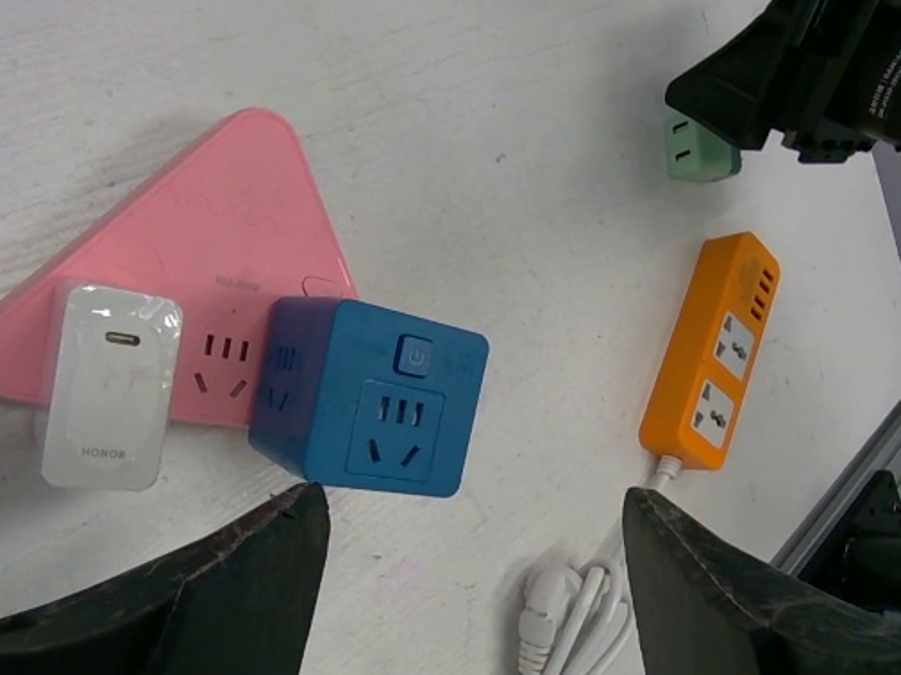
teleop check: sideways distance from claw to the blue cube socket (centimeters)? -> left by 3.3 cm
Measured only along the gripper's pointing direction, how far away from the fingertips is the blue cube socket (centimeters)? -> 6.6 cm
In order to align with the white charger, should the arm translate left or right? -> left
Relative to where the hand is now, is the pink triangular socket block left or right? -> left
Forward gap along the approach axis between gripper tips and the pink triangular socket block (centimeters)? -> 13.1 cm
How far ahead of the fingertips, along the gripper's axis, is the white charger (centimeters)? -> 4.5 cm
